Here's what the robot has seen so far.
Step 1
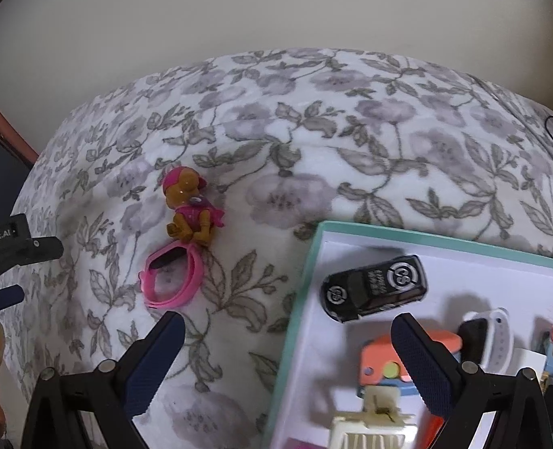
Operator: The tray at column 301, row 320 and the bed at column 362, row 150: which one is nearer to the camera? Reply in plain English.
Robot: The nearer one is the tray.
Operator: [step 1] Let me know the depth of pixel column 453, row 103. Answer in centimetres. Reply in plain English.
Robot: It's 23.0 centimetres away.
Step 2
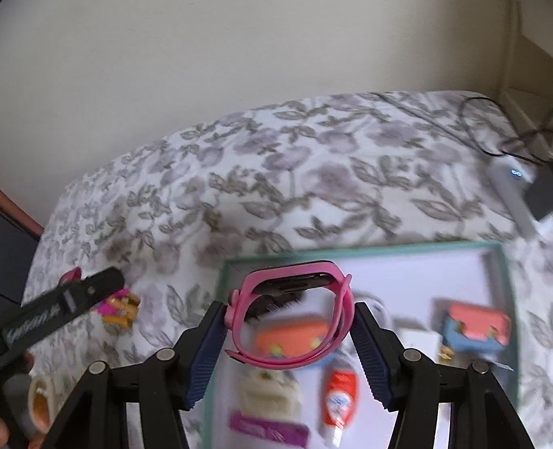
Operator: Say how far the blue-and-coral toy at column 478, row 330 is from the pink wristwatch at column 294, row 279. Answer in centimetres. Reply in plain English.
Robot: The distance is about 18.6 centimetres.
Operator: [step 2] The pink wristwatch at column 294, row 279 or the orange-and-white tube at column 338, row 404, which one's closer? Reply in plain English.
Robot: the pink wristwatch
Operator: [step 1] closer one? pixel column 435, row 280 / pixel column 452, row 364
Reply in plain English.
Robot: Pixel column 452, row 364.
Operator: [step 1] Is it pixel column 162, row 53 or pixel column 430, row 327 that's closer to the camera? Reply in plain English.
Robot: Pretty sure it's pixel column 430, row 327.
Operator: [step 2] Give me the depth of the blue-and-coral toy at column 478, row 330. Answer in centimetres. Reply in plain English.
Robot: The blue-and-coral toy at column 478, row 330 sits about 15.0 centimetres away.
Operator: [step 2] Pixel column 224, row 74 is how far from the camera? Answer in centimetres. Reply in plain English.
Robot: Maybe 41.0 centimetres.
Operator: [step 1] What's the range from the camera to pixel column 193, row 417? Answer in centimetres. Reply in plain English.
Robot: Around 14.6 centimetres.
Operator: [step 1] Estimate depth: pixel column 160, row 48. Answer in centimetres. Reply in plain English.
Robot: Roughly 38.3 centimetres from the viewpoint.
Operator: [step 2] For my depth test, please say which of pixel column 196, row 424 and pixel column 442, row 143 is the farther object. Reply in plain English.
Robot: Farther: pixel column 442, row 143
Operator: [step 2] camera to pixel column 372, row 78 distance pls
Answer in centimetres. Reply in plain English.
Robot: Its depth is about 37.9 centimetres.
